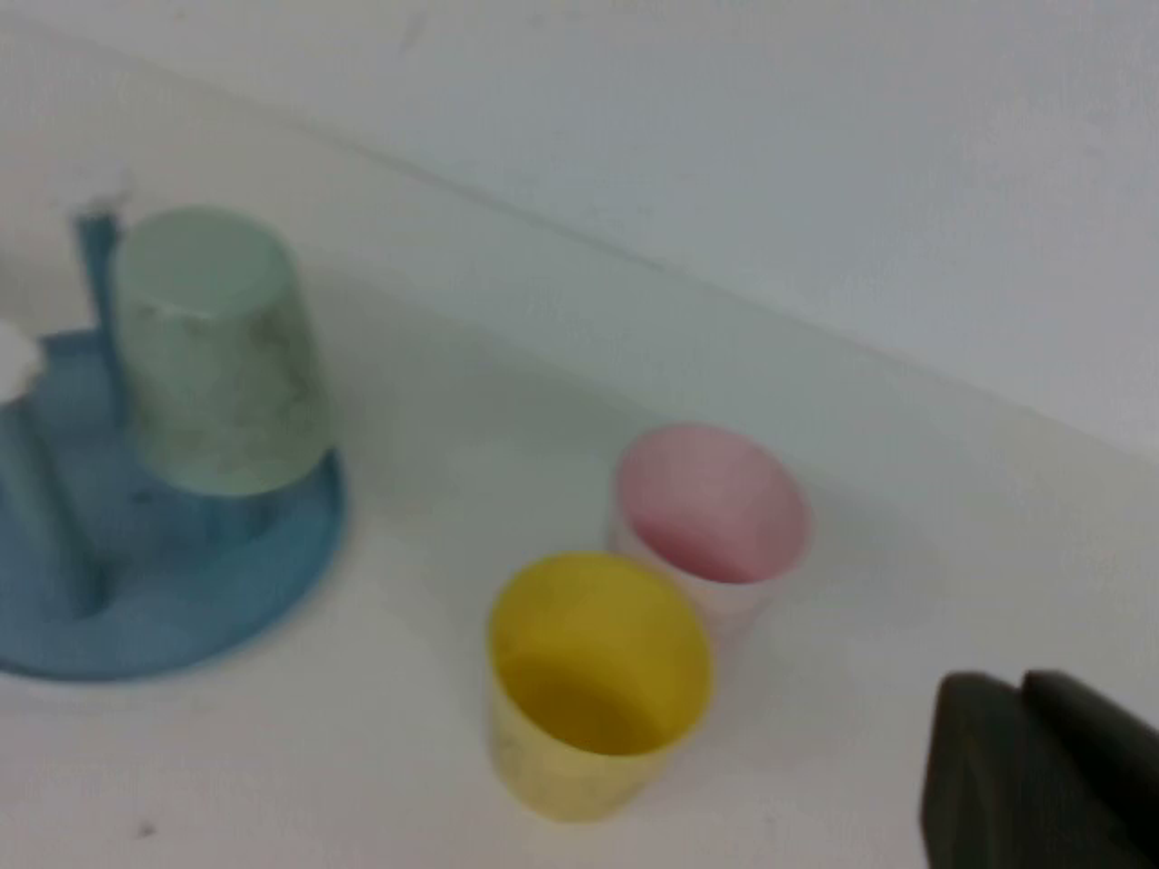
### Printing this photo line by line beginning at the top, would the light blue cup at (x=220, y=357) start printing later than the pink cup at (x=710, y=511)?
No

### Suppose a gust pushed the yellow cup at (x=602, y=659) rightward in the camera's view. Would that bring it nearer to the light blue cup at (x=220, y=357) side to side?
No

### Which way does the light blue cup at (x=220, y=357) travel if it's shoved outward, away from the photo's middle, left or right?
Left

